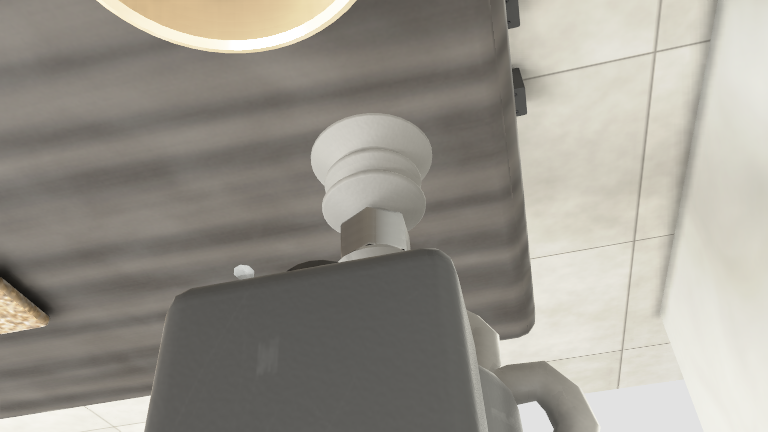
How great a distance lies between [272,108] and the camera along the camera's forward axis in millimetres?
298

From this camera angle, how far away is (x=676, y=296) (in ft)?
5.730

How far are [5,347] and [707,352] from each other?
1.547 meters

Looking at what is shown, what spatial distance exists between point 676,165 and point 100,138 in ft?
4.596

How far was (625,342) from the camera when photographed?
6.849 feet

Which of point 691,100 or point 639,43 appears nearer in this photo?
point 639,43

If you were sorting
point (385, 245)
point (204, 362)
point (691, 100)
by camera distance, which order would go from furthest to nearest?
1. point (691, 100)
2. point (385, 245)
3. point (204, 362)

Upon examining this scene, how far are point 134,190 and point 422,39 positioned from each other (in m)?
0.167

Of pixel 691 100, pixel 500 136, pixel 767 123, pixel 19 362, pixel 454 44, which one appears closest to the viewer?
pixel 454 44

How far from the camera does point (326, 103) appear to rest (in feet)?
0.977

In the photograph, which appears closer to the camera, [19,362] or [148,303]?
[148,303]

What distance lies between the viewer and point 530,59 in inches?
48.02

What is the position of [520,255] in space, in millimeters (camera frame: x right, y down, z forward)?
(83, 24, 400)

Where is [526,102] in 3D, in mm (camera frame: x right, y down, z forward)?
(283, -225, 1299)

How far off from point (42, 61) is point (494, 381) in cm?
25.7

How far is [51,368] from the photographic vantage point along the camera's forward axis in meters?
0.472

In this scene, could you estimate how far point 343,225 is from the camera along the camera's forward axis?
12.1 cm

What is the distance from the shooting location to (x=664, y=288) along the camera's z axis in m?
1.852

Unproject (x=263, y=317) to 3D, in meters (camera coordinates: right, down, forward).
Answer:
(-0.012, 0.010, 0.066)

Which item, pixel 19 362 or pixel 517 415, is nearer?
pixel 517 415

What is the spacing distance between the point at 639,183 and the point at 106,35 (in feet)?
4.666

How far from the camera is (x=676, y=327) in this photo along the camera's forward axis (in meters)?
1.804

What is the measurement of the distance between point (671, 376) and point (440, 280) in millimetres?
2510
